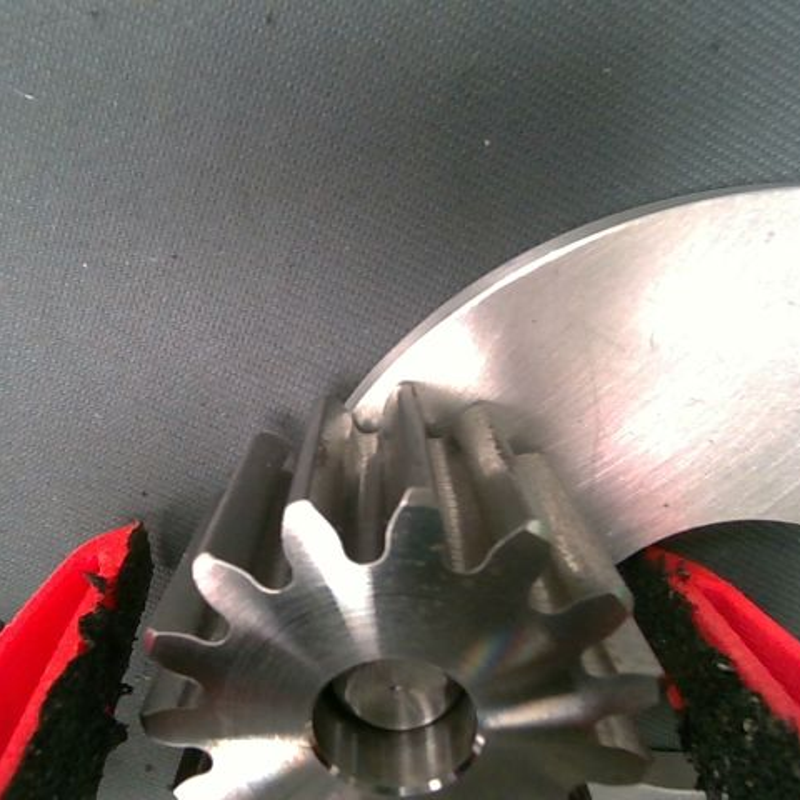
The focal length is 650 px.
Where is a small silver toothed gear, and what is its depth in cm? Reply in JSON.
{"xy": [394, 620], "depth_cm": 6.5}
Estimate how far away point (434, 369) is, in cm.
8.7
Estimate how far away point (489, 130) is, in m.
0.08
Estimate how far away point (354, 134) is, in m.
0.08
